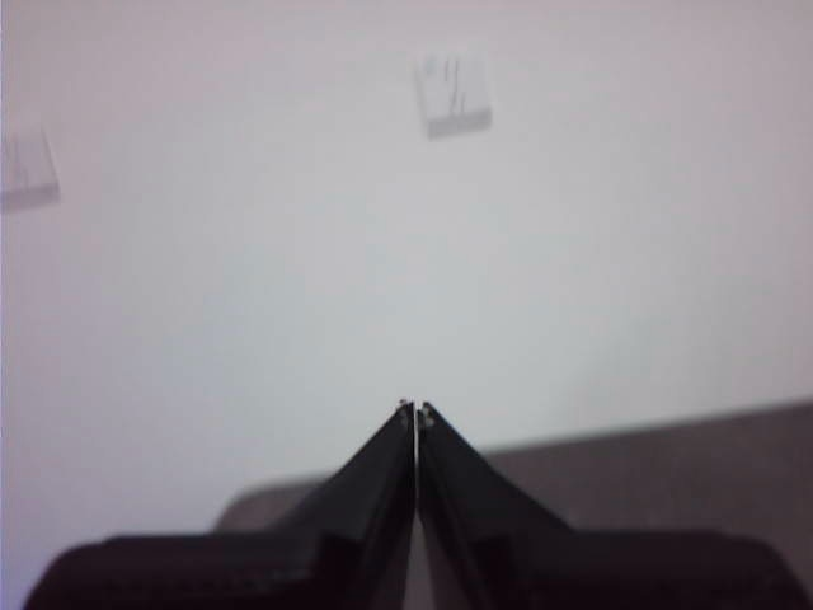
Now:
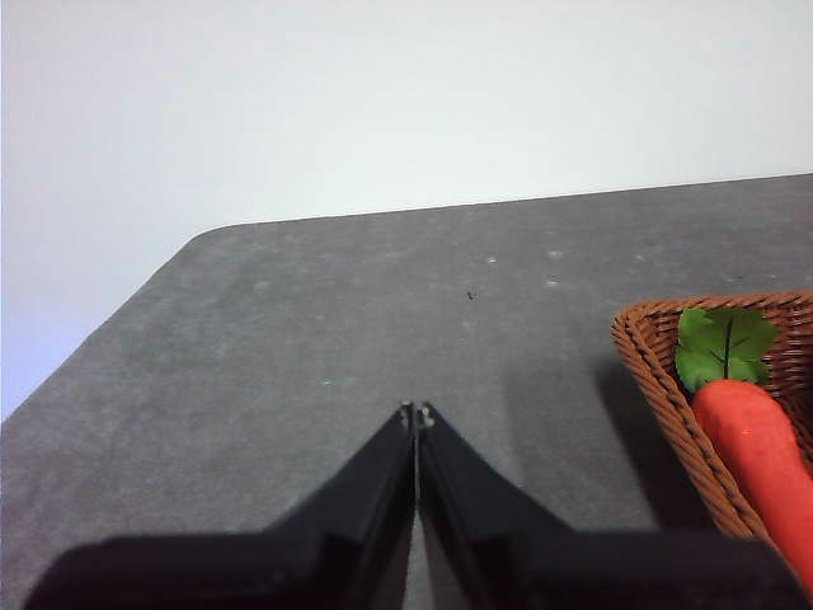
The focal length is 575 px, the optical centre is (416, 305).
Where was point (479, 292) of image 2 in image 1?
hidden
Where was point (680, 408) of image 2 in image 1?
out of view
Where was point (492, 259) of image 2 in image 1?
hidden
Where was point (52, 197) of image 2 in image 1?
[97, 483]
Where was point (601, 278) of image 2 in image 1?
hidden
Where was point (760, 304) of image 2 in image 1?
out of view
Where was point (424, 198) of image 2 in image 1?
hidden
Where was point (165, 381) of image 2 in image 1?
out of view
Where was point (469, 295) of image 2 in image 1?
hidden
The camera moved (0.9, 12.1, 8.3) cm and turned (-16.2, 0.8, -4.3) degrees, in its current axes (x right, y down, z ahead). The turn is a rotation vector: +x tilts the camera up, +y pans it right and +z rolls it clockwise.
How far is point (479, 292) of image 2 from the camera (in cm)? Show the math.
In image 1: hidden, so can't triangulate
Depth by eye ≈ 53.3 cm
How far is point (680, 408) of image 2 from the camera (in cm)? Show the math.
In image 1: out of view, so can't triangulate
Depth by eye ≈ 25.8 cm
